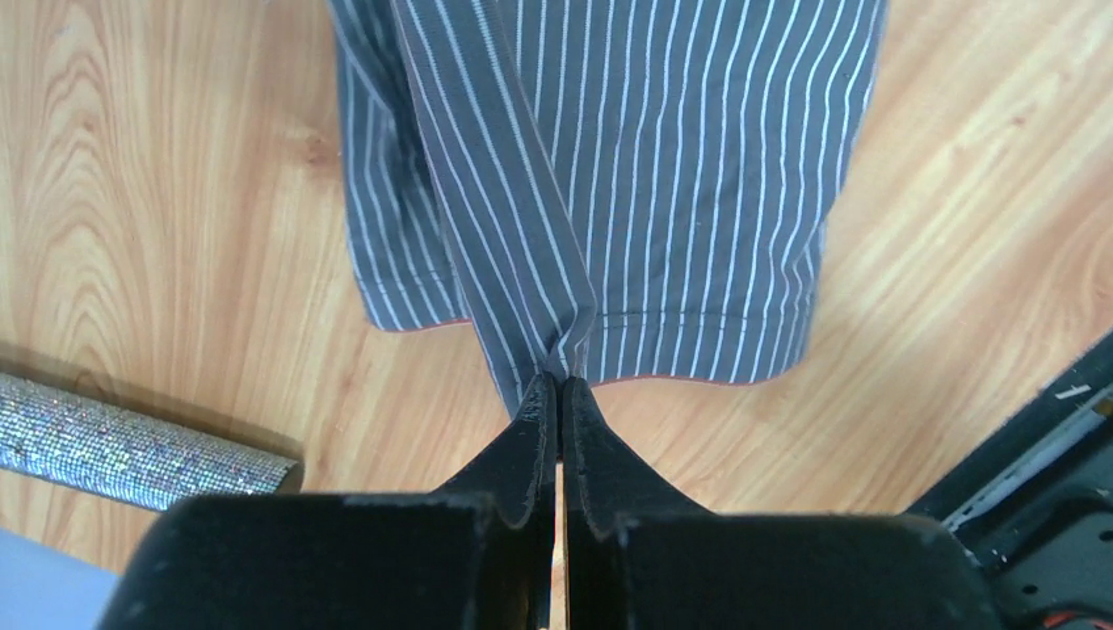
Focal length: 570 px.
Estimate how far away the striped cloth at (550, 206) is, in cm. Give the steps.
Physical size ≈ 17.0 cm
Edges: (347, 206), (831, 206)
Size in pixels = 831 − 347 = 484 px
Depth = focal length × physical size ÷ size in pixels = 570 × 17.0 ÷ 484 = 20.0 cm
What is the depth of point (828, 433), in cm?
23.9
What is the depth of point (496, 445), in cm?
9.6
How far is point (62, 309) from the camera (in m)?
0.263
